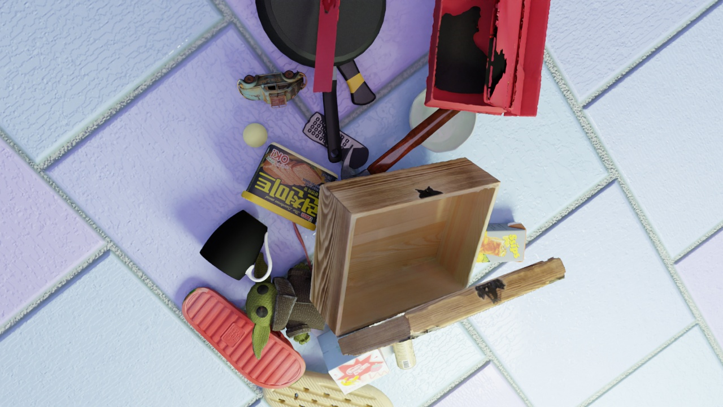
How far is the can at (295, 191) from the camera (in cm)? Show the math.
Endpoints: (242, 192), (315, 228)
Actual size ≈ 13.5 cm
Apparent size = √((315 − 242)² + (228 − 192)²) = 81 px
Focal length ≈ 520 px
Distance from the camera = focal length × actual size / apparent size = 520 × 13.5 / 81 = 86.7 cm
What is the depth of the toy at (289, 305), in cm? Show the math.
Endpoints: (252, 344), (324, 321)
Actual size ≈ 13.1 cm
Apparent size = √((324 − 252)² + (344 − 321)²) = 76 px
Distance from the camera = focal length × actual size / apparent size = 520 × 13.1 / 76 = 89.6 cm
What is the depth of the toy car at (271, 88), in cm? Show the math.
Endpoints: (238, 90), (307, 83)
Actual size ≈ 11.0 cm
Apparent size = √((307 − 238)² + (90 − 83)²) = 69 px
Distance from the camera = focal length × actual size / apparent size = 520 × 11.0 / 69 = 82.9 cm
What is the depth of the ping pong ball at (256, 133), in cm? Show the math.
Endpoints: (242, 135), (267, 135)
Actual size ≈ 4.2 cm
Apparent size = 267 − 242 = 25 px
Distance from the camera = focal length × actual size / apparent size = 520 × 4.2 / 25 = 87.4 cm
